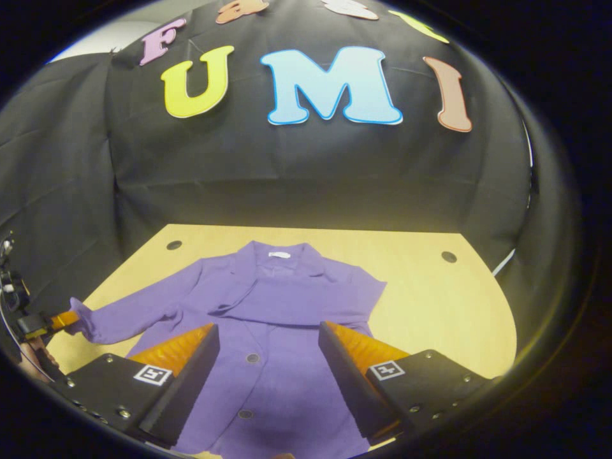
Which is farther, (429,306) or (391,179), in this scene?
(391,179)

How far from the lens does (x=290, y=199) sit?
22.88 inches

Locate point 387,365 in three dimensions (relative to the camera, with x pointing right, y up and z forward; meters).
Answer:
(0.045, -0.074, 0.074)

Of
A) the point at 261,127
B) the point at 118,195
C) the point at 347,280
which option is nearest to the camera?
the point at 347,280

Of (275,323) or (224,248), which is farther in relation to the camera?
(224,248)

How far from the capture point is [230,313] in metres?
0.324

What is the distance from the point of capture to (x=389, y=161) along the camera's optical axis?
1.590 feet

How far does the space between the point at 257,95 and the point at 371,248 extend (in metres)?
0.560

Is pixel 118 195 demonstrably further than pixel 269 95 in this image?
Yes

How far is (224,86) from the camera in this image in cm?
42.1

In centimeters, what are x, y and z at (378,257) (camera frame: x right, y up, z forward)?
(18.0, -7.5, 47.6)

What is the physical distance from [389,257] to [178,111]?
0.796 m

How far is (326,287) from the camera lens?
373 mm

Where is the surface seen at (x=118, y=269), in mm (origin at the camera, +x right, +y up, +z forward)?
(-581, -143, 427)

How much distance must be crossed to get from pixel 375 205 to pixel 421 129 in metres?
0.286

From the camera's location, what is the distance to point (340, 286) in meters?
0.372

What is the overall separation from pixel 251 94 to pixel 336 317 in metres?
0.637

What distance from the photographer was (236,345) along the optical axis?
0.257m

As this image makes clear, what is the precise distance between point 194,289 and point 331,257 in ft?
1.085

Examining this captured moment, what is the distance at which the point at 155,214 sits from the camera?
2.258ft

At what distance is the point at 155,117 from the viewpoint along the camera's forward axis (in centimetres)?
47.7

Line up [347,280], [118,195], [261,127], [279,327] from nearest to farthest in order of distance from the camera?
[279,327]
[347,280]
[261,127]
[118,195]

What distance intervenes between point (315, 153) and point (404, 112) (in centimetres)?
28.6
